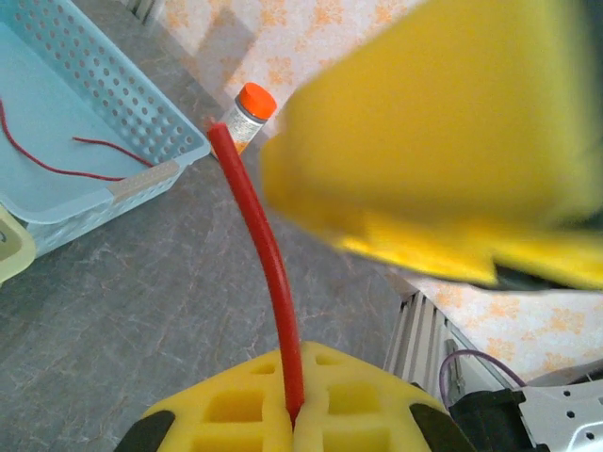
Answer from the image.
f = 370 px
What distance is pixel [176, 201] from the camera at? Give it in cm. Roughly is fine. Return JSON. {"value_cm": 43}
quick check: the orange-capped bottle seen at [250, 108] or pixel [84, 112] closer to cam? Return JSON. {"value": "pixel [84, 112]"}
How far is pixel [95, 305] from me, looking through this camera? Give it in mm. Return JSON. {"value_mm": 308}
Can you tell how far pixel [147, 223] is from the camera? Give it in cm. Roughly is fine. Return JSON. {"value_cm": 39}
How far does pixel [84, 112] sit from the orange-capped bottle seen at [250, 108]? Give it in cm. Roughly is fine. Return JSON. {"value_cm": 19}
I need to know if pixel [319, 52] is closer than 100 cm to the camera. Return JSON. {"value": true}
